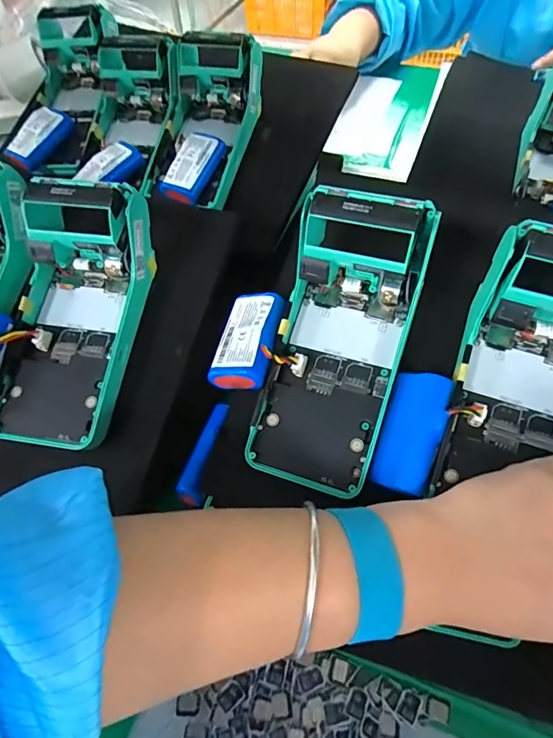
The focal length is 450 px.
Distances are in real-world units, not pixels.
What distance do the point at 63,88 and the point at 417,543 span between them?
577 mm

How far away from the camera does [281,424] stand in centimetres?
27.8

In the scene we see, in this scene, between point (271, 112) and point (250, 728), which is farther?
point (271, 112)

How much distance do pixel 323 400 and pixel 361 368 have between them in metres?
0.03

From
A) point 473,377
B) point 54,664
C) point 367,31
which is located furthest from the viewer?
point 367,31

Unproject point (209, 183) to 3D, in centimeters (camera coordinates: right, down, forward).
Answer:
(-6.1, -16.9, 41.3)

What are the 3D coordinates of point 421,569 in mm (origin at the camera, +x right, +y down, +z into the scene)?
(63, 87, 198)

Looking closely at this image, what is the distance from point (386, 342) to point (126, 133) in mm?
384

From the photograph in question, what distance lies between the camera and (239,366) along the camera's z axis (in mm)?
271

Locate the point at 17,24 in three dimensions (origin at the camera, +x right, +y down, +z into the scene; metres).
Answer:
(-0.359, -0.478, 0.628)

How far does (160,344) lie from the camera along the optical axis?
322 millimetres

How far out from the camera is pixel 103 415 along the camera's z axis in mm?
293

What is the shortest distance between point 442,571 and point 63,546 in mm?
153

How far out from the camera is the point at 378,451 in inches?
10.27

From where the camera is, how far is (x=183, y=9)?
7.168 ft

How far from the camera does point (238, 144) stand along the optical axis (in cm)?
42.9

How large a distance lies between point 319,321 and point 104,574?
19.7 cm

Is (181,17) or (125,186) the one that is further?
(181,17)

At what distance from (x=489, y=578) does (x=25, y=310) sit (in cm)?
32.0

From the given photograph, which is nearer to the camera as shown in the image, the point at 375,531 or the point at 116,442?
the point at 375,531

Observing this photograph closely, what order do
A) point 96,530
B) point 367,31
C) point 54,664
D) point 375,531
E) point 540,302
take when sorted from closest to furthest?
point 54,664
point 96,530
point 375,531
point 540,302
point 367,31

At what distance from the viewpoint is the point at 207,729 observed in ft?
0.85

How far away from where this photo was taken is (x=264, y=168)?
44.5 cm
